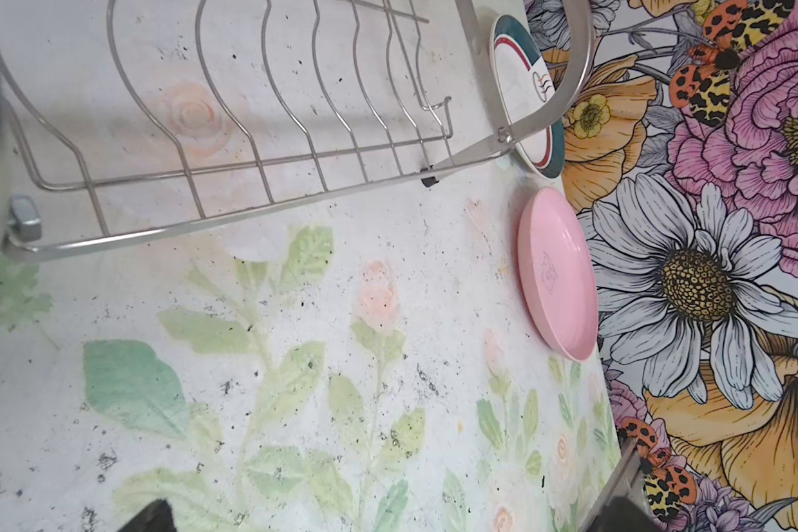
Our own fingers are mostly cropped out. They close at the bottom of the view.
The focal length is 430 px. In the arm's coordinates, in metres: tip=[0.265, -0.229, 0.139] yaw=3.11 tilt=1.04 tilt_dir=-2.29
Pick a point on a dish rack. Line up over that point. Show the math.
Dish rack: at (233, 112)
Spot straight below the gripper: (158, 467)
Error right in the picture ≈ 0.019 m
Error up in the picture ≈ 0.174 m
Picture right, in the arm's axes = (cos(yaw), sin(yaw)) = (cos(3.11), sin(3.11)) = (-1.000, 0.032)
Picture up, in the arm's axes = (-sin(yaw), cos(yaw)) = (-0.032, -1.000)
Move = error right × picture right + error up × picture up = 0.019 × (-1.000, 0.032) + 0.174 × (-0.032, -1.000) = (-0.025, -0.173) m
Goal = tip + move = (0.265, -0.229) + (-0.025, -0.173) = (0.240, -0.402) m
Distance to move = √((-0.025)² + (-0.173)²) = 0.175 m
Lined up already (within 0.02 m)? 0.175 ≥ 0.02, so no
